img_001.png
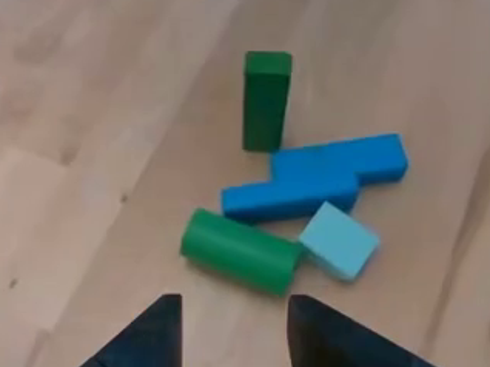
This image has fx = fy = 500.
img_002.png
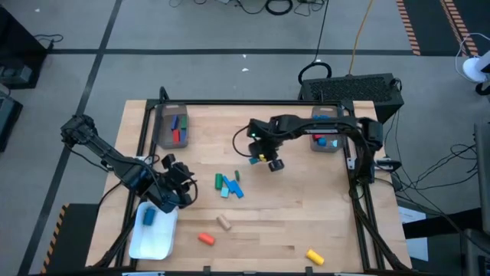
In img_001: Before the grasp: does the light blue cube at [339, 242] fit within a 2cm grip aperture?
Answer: No.
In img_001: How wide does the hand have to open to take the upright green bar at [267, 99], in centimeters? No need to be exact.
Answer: 2cm.
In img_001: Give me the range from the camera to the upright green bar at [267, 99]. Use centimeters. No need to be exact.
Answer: 27cm.
